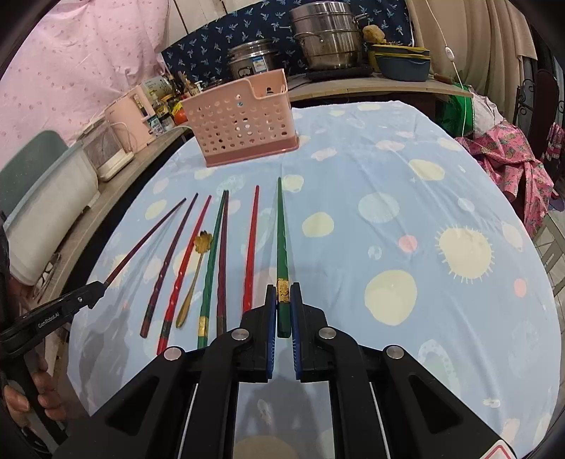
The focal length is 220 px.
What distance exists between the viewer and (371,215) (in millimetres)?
217

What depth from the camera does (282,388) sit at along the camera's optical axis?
0.13m

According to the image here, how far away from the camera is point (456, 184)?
0.698 feet

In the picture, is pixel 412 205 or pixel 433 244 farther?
pixel 412 205

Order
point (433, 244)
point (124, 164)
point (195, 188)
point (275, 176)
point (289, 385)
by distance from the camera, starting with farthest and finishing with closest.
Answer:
point (124, 164)
point (195, 188)
point (275, 176)
point (433, 244)
point (289, 385)

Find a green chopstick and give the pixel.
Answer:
[281, 230]

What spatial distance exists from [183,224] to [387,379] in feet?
1.01

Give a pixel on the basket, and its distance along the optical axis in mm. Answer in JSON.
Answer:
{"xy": [244, 122], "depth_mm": 327}

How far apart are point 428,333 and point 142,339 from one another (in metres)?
0.27

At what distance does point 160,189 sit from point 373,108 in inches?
20.70

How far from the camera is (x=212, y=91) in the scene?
28.5cm

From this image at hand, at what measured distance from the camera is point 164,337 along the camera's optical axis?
0.18m

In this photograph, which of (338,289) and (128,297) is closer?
(338,289)

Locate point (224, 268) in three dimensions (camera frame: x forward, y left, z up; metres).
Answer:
(0.218, 0.062, -0.032)

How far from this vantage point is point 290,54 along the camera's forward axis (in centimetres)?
90.0

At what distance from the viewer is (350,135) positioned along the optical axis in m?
0.35

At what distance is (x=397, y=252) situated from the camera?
0.18 meters

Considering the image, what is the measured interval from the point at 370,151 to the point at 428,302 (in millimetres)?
240

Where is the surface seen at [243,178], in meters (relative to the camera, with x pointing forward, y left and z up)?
(0.330, 0.063, 0.092)
